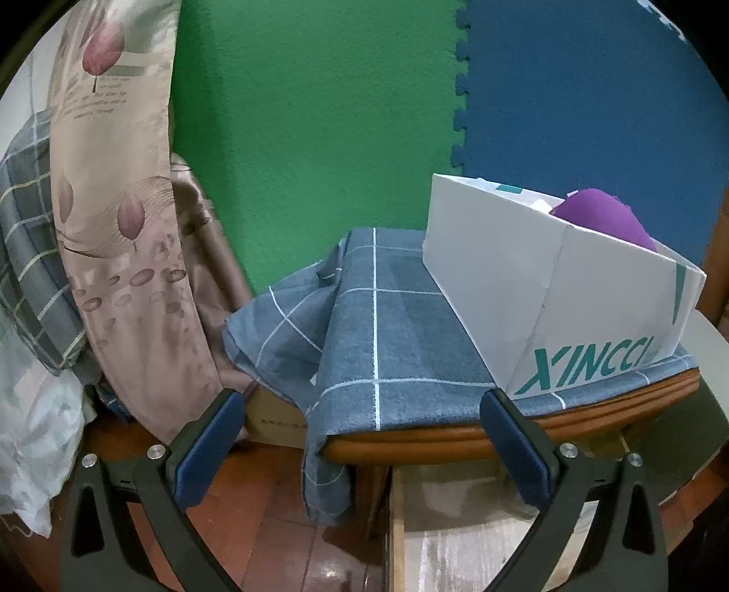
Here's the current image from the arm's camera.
How much distance lies between the red-brown floor at (254, 511) and the box at (525, 292), point to point, in mm? Format: JSON -> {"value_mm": 639}
Depth of the box at (525, 292) from the viewer, in mm? Format: JSON -> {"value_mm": 136}
Depth reading at the red-brown floor at (254, 511), in mm? Format: JSON -> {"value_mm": 459}
Who's closer to the camera, the point at (281, 405) or the point at (430, 470)? Format: JSON -> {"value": "point at (430, 470)"}
Roughly how far is the point at (184, 367) from the point at (156, 339) in the actual scene, in mm? Format: JSON -> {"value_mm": 76}
Depth-wise, the point at (375, 396) or the point at (565, 140): which comes first? Format: JSON -> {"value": "point at (375, 396)"}
Depth estimate for the point at (156, 339), please. (in mm) Format: JSON -> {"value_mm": 420}
What's the distance from my viewpoint to the point at (294, 273), in mm? Format: JSON -> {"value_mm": 548}
